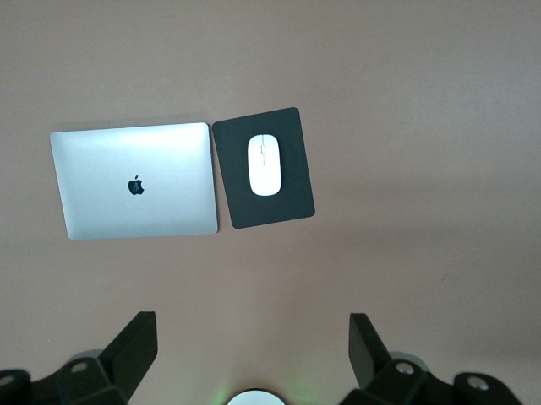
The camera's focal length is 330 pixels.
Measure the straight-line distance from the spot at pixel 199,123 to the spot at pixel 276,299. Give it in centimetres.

38.0cm

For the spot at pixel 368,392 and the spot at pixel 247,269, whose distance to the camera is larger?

The spot at pixel 247,269

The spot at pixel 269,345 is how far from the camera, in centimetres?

69.2cm

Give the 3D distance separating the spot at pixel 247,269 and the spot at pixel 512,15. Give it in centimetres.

65.9cm

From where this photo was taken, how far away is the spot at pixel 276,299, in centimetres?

67.2cm

